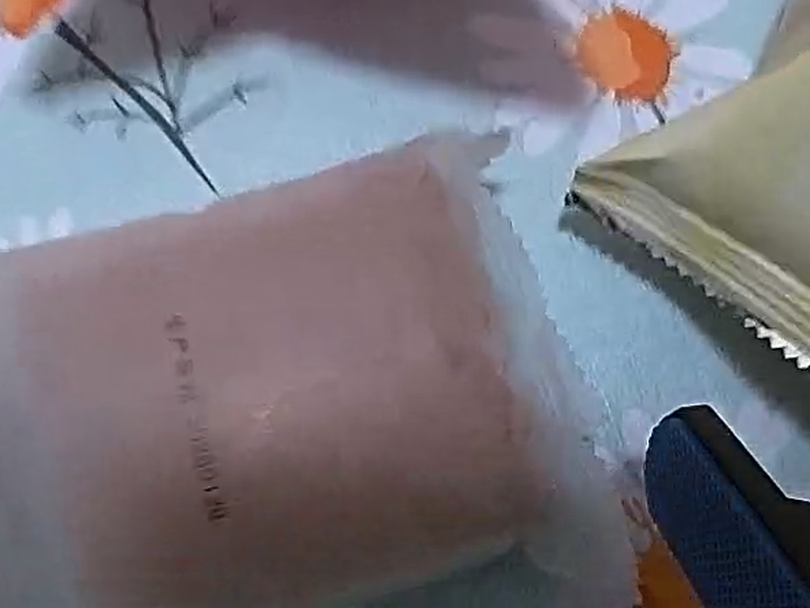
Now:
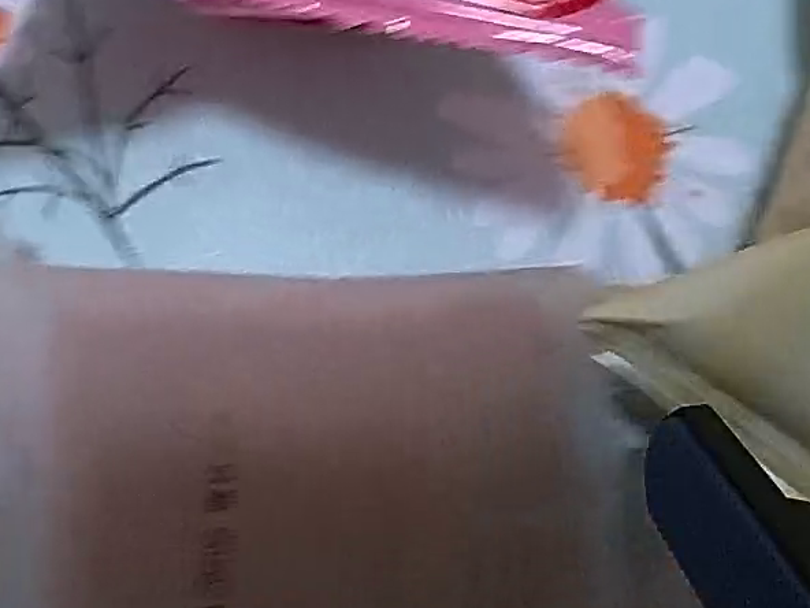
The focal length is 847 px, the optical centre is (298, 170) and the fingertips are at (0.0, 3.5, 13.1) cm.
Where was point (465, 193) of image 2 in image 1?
[493, 98]
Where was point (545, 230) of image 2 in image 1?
[567, 126]
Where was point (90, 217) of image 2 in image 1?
[159, 135]
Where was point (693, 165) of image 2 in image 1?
[697, 69]
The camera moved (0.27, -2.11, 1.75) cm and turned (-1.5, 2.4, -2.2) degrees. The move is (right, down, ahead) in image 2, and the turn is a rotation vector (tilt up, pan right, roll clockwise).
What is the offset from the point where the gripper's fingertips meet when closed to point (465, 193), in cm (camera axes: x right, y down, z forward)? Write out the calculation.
Match in image 1: (493, 98)
Lens distortion: small
With the camera's turn undone = (493, 98) rotated by (1.5, -2.4, 2.2) degrees = (459, 83)
Disparity in y = 83 - 193 = -110 px
Pixels from centre = 83 - 170 = -87 px
Depth = (focal length * move down - pixels from centre * move ahead) / disparity = (847 * (-2.11) - (-87) * 1.75) / (-110) = (-1787.17 - (-152.25)) / (-110) = -1634.92 / (-110) = 14.9 cm
Right of the camera = (x - centre x) * depth / focal length = (465 - 298) * 14.9 / 847 = 2.9 cm
Down from the camera = (y - centre y) * depth / focal length = (193 - 170) * 14.9 / 847 = 0.4 cm
Offset = (right, down, depth) - fingertips = (2.9, 0.4, 14.9) - (0.0, 3.5, 13.1) = (2.9, -3.1, 1.8) cm
Would the fingertips close on that exact spot? no
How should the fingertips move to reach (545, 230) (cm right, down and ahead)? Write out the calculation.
Match in image 1: (567, 126)
Lens distortion: small
With the camera's turn undone = (567, 126) rotated by (1.5, -2.4, 2.2) degrees = (531, 114)
Disparity in y = 114 - 230 = -116 px
Pixels from centre = 114 - 170 = -56 px
Depth = (focal length * move down - pixels from centre * move ahead) / disparity = (847 * (-2.11) - (-56) * 1.75) / (-116) = (-1787.17 - (-98)) / (-116) = -1689.17 / (-116) = 14.6 cm
Right of the camera ≈ 4.4 cm
Down from the camera ≈ 1.1 cm
Offset = (right, down, depth) - fingertips = (4.4, 1.1, 14.6) - (0.0, 3.5, 13.1) = (4.4, -2.4, 1.5) cm
Would the fingertips close on that exact spot? no
